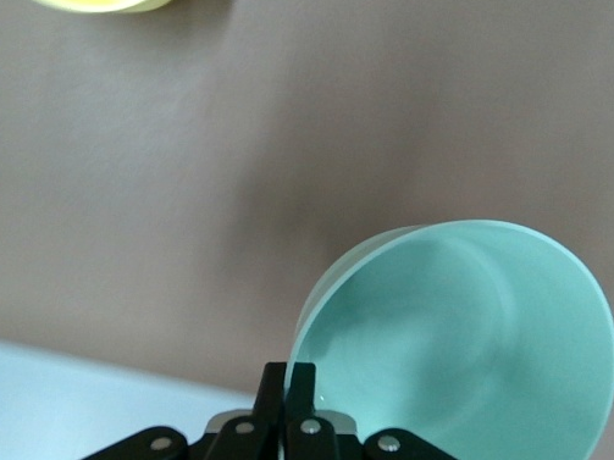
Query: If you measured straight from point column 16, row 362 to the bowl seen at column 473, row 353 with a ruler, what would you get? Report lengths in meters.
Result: 0.238 m
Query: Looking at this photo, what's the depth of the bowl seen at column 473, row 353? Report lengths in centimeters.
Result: 20.8 cm
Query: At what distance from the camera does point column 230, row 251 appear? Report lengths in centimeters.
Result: 26.3 cm
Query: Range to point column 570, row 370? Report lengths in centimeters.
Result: 17.6 cm
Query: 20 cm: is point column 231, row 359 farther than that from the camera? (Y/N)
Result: Y
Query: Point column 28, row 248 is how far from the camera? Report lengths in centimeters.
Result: 25.1 cm
